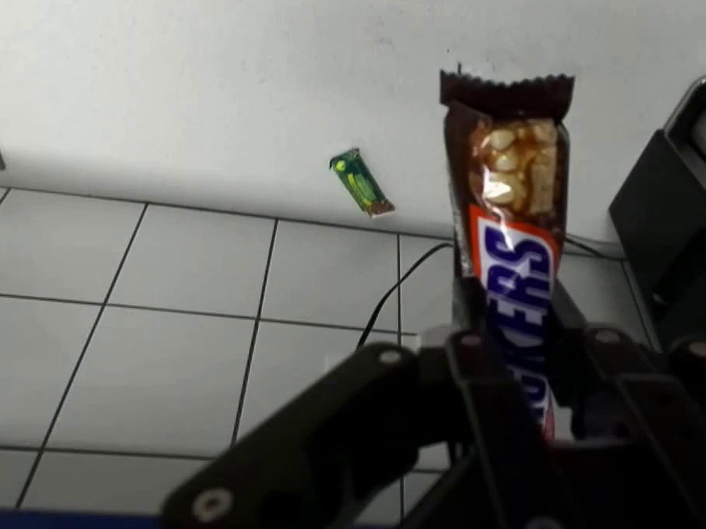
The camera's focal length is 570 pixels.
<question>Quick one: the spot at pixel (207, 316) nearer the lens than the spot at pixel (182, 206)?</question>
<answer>Yes</answer>
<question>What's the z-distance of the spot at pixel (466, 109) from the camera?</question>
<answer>I'd estimate 136 mm.</answer>
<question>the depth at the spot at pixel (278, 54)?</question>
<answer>It's 728 mm away.</answer>
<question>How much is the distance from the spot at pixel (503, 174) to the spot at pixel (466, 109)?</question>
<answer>roughly 18 mm</answer>
